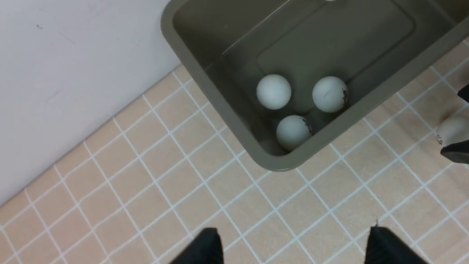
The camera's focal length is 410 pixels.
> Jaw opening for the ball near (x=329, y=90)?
3.9 cm
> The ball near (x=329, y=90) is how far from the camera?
44.2 cm
